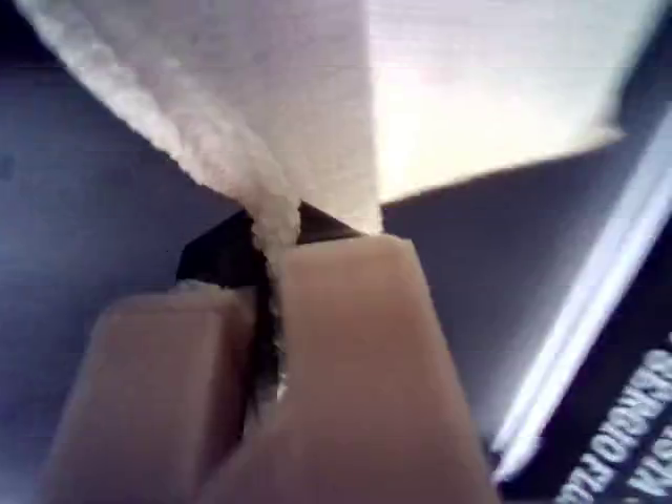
In camera coordinates, pixel [6, 71] has a depth of 6.0 inches.
